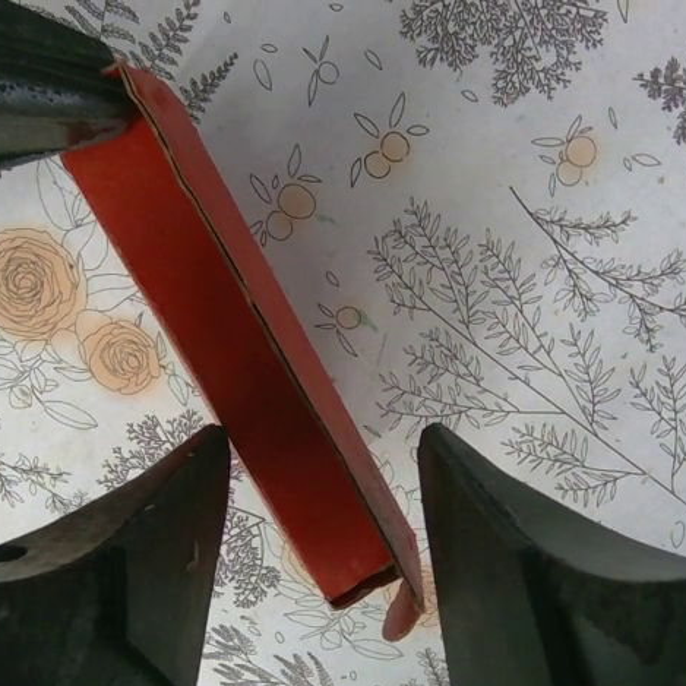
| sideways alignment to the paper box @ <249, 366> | Left 1.6 cm |
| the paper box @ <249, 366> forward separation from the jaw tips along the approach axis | 0.5 cm |
